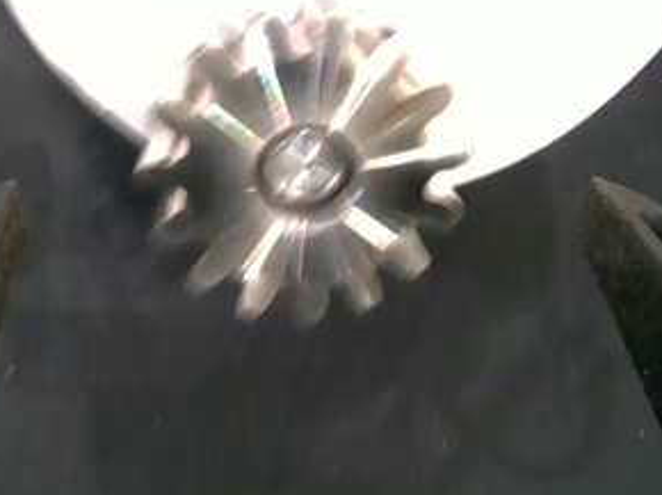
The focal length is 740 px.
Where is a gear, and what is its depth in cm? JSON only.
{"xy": [293, 165], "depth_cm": 11.0}
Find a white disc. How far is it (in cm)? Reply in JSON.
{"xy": [535, 10], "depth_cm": 13.8}
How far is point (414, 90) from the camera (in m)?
0.11
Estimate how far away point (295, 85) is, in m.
0.11
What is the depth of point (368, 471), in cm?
18.5
